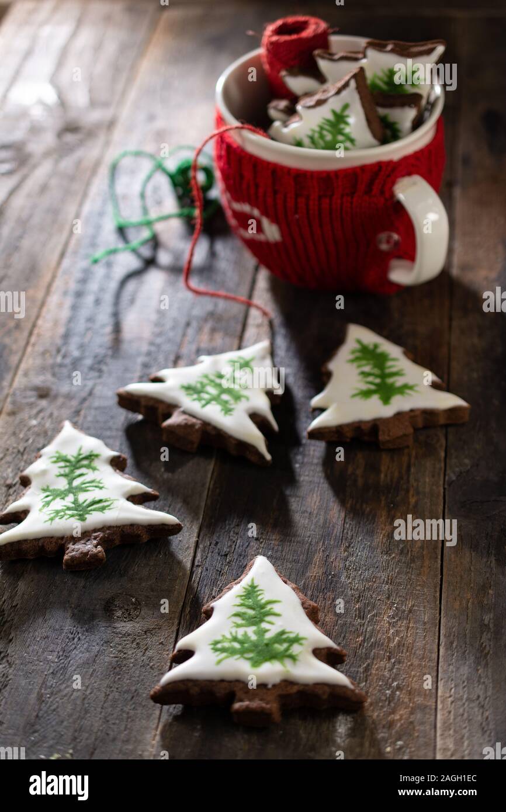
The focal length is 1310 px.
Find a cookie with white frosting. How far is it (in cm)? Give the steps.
Position in the image: (258, 655)
Edge pixels: (172, 655), (345, 653)
Span in the image = √((345 - 172)² + (655 - 653)²) = 173 px
Physical span ≈ 6.5 cm
Depth = focal length × physical span / span in the image = 1310 × 6.5 / 173 = 49.2 cm
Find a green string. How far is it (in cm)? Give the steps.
Position in the image: (179, 190)
Edge pixels: (91, 258), (210, 159)
Span in the image = √((210 - 91)² + (258 - 159)²) = 155 px
Physical span ≈ 8.0 cm
Depth = focal length × physical span / span in the image = 1310 × 8.0 / 155 = 67.6 cm
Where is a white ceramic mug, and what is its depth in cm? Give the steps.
Position in the image: (328, 163)
Edge pixels: (218, 114), (445, 253)
Span in the image = √((445 - 218)² + (253 - 114)²) = 266 px
Physical span ≈ 11.9 cm
Depth = focal length × physical span / span in the image = 1310 × 11.9 / 266 = 58.6 cm
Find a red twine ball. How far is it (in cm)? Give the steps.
Position in the image: (291, 48)
Edge pixels: (269, 81), (312, 17)
Span in the image = √((312 - 269)² + (81 - 17)²) = 77 px
Physical span ≈ 3.5 cm
Depth = focal length × physical span / span in the image = 1310 × 3.5 / 77 = 59.5 cm
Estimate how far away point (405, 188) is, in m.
0.576
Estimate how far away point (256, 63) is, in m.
0.622
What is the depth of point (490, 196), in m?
0.688
